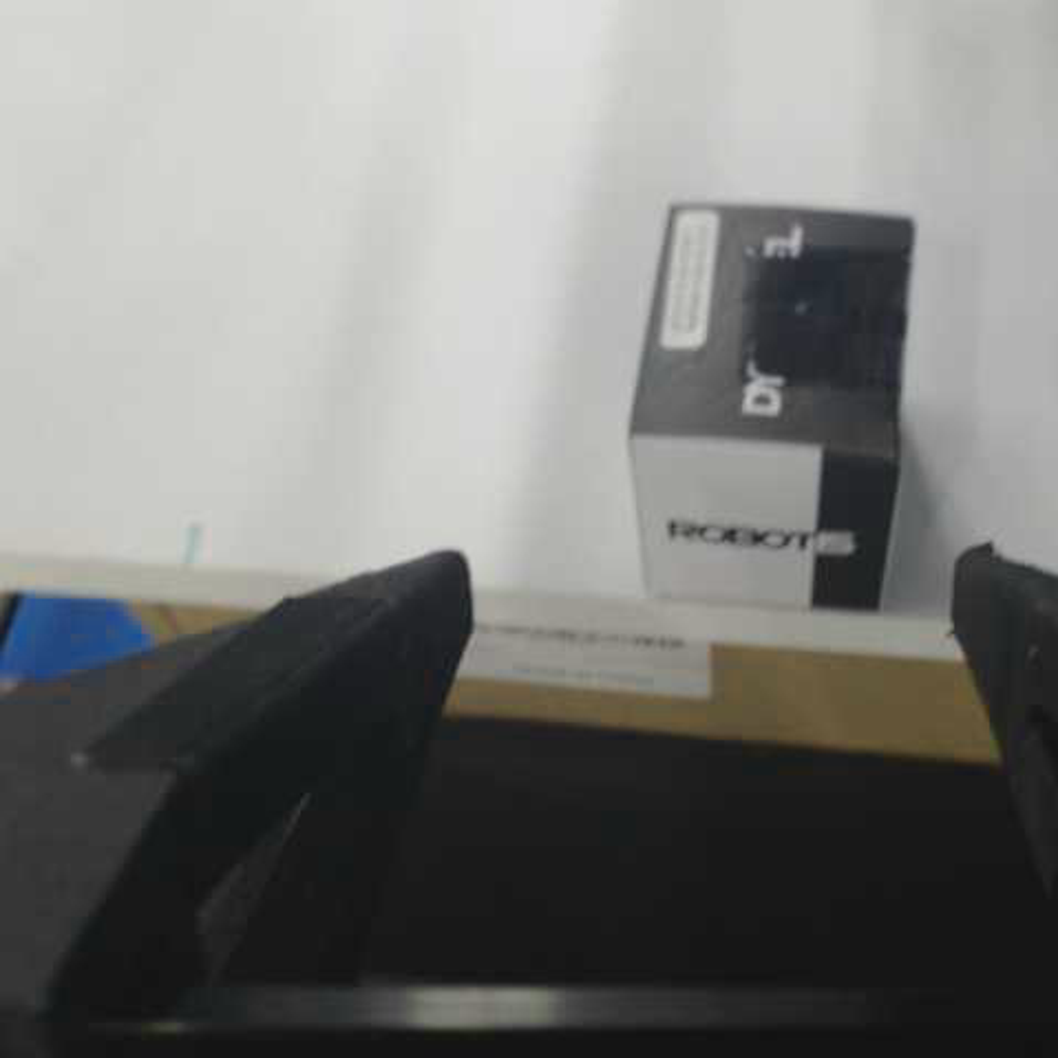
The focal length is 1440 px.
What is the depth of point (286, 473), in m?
0.315
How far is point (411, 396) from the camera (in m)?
0.325
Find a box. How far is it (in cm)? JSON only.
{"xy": [763, 434], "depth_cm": 24.7}
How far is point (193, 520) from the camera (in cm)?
30.9
